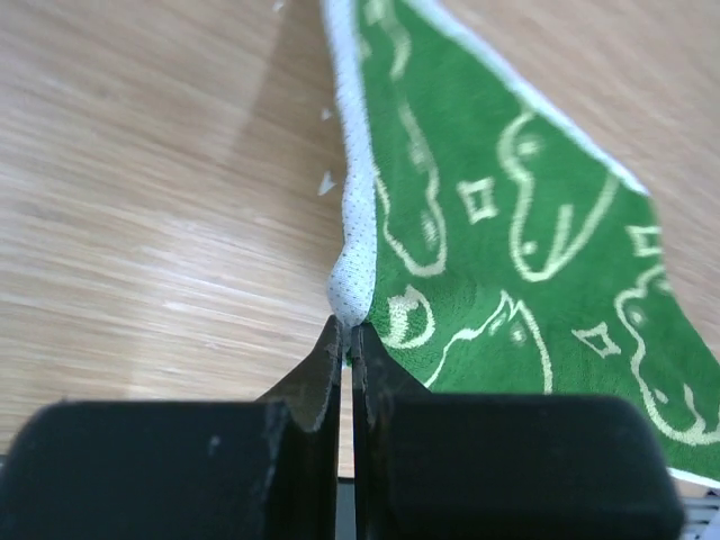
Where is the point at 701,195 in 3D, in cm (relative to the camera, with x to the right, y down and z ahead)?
(32.1, -7.3, 41.2)

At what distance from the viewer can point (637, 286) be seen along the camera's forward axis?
405mm

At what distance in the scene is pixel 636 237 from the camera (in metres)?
0.391

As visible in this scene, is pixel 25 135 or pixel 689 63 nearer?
pixel 25 135

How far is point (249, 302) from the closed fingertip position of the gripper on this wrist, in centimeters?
15.2

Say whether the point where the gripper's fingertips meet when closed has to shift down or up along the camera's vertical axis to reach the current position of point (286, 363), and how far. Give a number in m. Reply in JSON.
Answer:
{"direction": "down", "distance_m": 0.046}

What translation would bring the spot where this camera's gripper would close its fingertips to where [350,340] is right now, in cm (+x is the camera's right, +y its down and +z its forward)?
(0.0, 0.1, -2.7)

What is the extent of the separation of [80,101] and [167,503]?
0.803 ft

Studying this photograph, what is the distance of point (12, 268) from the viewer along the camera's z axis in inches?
9.00

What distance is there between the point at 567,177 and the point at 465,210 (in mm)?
95

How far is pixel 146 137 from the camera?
0.231 m

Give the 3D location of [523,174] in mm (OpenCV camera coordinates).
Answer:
(120, -72, 325)

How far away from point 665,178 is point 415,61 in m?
0.267

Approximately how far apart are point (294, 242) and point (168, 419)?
0.252 m

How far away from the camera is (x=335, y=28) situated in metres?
0.244

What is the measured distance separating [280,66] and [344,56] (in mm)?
36

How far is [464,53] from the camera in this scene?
0.277 metres

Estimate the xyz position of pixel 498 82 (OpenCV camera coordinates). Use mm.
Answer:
(92, -127, 294)

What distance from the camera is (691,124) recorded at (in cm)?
37.4

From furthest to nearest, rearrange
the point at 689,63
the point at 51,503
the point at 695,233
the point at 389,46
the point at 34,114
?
the point at 695,233 > the point at 689,63 > the point at 389,46 > the point at 34,114 > the point at 51,503

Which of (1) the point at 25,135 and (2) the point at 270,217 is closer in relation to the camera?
(1) the point at 25,135

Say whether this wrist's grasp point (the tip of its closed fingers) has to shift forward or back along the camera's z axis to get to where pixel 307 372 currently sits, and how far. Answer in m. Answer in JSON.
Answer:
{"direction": "back", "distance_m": 0.055}

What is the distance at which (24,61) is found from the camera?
20.2 centimetres

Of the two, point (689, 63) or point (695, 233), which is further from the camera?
point (695, 233)

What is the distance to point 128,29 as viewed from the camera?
0.212 m

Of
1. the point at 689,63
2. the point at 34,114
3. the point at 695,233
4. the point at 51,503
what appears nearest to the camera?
the point at 51,503

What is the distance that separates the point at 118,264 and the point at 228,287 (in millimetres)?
63
